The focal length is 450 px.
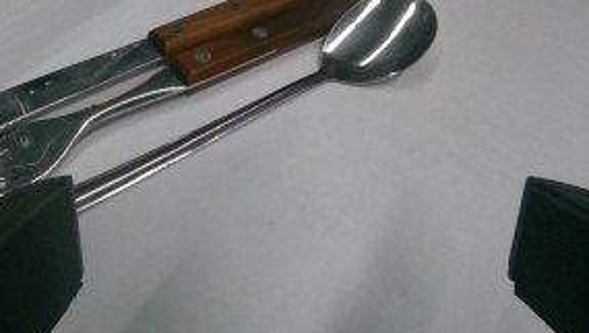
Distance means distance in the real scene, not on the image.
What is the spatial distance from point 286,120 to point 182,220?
0.178 feet

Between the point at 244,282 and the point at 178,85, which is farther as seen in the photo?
the point at 178,85

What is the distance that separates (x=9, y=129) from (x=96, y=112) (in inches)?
1.07

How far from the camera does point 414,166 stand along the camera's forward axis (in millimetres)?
162

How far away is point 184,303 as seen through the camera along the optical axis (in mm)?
119

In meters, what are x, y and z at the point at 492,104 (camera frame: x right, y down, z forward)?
(0.080, -0.025, 0.190)

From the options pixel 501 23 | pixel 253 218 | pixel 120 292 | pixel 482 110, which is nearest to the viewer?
pixel 120 292

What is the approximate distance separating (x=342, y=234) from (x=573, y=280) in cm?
7.4

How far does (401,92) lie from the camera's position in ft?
0.605

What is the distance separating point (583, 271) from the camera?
7.0 cm

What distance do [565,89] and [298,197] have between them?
0.137m

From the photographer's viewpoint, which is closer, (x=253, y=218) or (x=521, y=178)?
(x=253, y=218)

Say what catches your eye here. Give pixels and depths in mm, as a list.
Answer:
- spoon (375, 32): 183 mm

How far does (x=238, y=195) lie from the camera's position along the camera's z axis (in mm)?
141

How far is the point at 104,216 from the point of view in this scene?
12.8cm

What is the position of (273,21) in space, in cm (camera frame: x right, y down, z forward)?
(-0.9, -5.9, 18.3)

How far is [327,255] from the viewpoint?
0.135 m

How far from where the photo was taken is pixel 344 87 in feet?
0.588
